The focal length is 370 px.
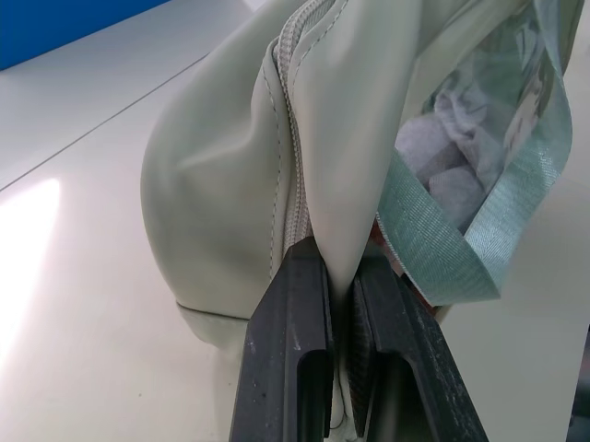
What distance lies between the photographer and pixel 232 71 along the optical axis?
102mm

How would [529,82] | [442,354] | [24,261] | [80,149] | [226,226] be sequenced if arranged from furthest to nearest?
[80,149] > [24,261] > [529,82] > [226,226] > [442,354]

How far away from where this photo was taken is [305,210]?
0.303ft

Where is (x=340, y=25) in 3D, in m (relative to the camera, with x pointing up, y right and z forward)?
(0.046, 0.010, 0.084)

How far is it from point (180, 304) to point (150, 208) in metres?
0.038

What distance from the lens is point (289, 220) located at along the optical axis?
97mm

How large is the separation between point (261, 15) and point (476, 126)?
0.482ft

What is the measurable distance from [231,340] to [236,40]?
100 millimetres

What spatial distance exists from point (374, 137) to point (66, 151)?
311mm

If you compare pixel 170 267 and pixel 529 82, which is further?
pixel 529 82

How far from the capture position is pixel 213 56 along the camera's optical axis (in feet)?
0.352

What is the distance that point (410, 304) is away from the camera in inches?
2.64

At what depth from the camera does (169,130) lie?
0.102m

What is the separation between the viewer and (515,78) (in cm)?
17.5

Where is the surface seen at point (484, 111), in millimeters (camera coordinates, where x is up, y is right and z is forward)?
(60, 102, 195)

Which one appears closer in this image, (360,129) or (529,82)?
(360,129)

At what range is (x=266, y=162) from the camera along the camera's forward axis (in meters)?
0.093

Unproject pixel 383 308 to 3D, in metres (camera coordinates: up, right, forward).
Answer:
(-0.016, 0.016, 0.065)

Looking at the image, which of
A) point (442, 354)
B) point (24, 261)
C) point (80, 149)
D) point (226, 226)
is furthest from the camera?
point (80, 149)

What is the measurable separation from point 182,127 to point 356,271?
0.062m

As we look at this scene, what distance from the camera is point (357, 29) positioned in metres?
0.082

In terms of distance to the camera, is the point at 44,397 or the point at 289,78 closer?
the point at 289,78

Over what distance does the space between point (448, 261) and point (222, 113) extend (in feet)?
0.247
